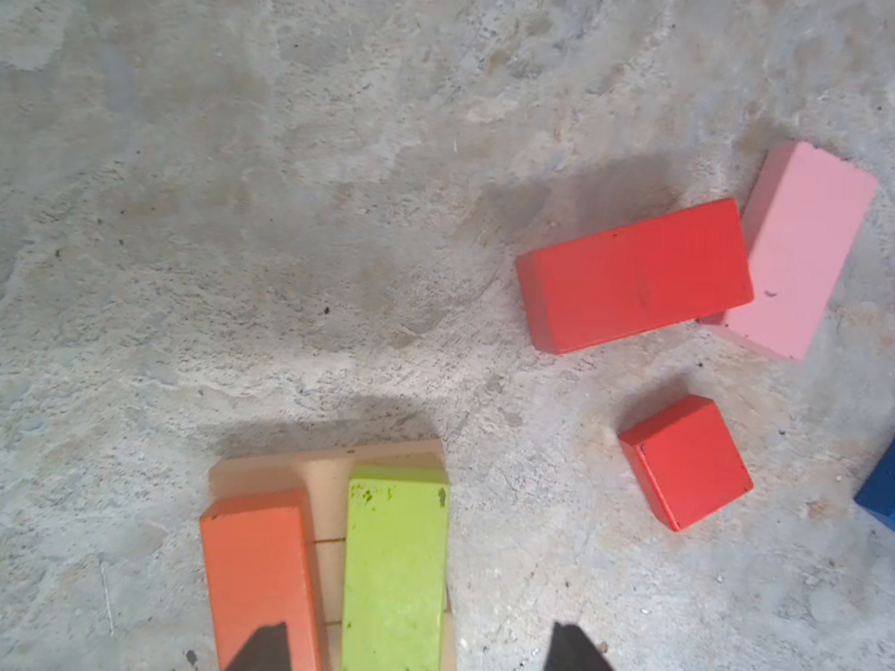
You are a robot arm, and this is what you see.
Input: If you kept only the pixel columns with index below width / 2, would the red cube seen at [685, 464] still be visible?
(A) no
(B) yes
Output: (A) no
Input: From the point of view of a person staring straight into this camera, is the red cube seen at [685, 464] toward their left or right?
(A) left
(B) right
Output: (A) left
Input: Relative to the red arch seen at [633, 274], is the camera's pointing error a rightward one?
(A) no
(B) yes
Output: (A) no
